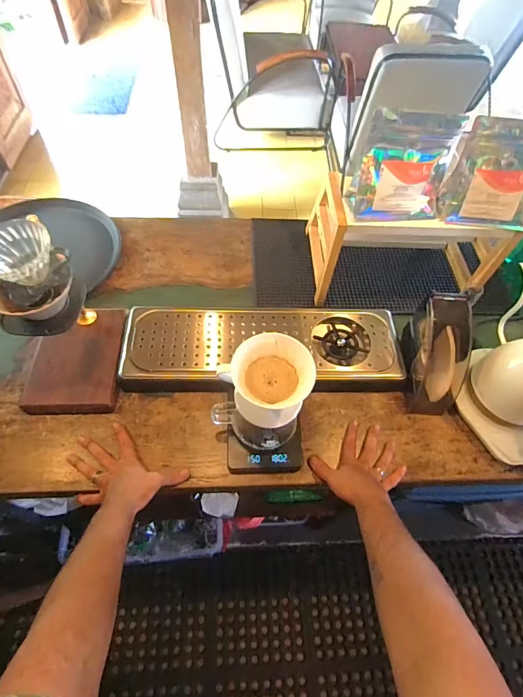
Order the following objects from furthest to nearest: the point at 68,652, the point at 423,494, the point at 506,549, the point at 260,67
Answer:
the point at 260,67 → the point at 506,549 → the point at 423,494 → the point at 68,652

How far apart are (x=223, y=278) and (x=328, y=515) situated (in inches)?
38.68

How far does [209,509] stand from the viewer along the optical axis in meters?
1.073

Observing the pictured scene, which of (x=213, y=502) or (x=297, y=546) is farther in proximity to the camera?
(x=297, y=546)

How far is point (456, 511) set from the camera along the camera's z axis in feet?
4.858

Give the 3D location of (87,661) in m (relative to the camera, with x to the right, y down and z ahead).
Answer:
(-0.156, 0.281, 0.342)

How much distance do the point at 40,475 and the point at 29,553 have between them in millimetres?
1054

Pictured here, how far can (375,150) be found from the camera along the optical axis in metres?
0.598

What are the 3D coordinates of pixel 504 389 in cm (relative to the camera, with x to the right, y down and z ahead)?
(42.6, 7.3, 66.8)

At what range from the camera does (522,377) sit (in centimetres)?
64.0

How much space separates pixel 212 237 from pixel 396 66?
4.692ft

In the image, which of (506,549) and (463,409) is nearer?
(463,409)

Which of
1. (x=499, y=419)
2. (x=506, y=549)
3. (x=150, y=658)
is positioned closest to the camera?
(x=499, y=419)

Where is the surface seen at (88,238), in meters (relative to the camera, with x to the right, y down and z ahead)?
(-0.402, -0.256, 0.886)

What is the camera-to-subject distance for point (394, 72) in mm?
1706

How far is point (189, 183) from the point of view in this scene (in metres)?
1.879

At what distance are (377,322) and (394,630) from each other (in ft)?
1.744

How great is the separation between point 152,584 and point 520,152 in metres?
1.580

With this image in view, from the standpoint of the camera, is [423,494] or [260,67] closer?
[423,494]

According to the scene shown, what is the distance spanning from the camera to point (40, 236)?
513mm

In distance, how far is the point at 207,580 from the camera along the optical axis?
54.61 inches

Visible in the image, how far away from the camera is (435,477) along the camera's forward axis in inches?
26.68

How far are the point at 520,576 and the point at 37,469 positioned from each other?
5.821 feet
